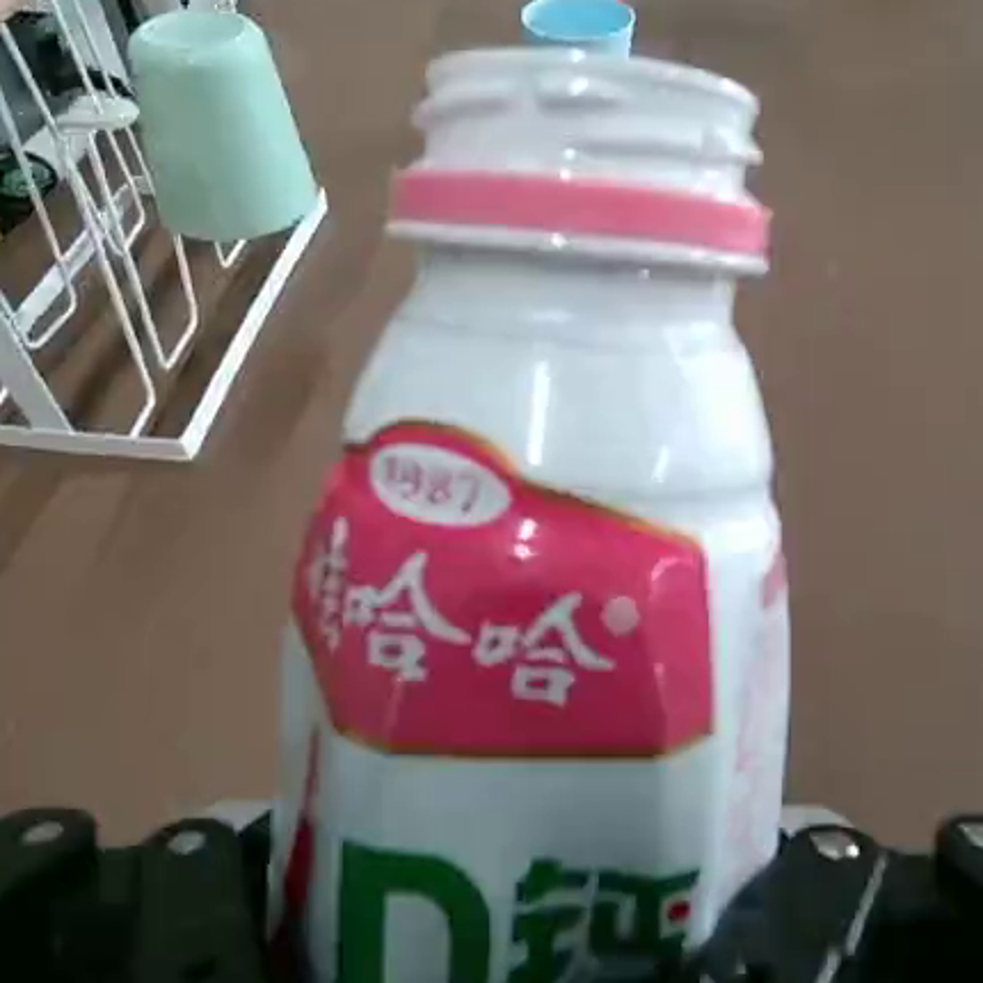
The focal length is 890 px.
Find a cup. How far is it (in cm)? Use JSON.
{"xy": [581, 24], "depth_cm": 61.9}
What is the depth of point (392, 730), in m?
0.078
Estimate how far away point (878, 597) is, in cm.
38.1
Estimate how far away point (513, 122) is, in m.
0.081
